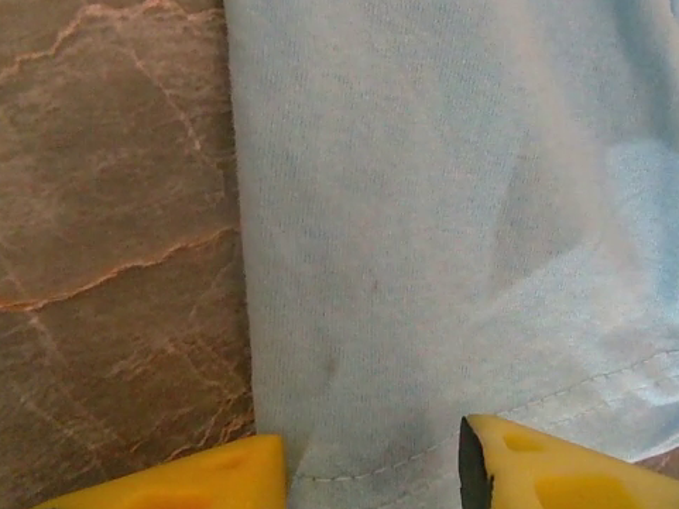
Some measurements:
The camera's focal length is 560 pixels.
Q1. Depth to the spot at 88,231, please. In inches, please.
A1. about 3.4 inches

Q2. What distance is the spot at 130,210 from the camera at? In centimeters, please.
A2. about 8.7 centimeters

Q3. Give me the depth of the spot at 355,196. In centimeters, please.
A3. about 9.5 centimeters

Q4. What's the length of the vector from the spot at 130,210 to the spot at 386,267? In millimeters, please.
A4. about 43 millimeters

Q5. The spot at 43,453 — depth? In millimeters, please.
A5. about 89 millimeters

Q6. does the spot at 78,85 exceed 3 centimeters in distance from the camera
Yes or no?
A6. yes

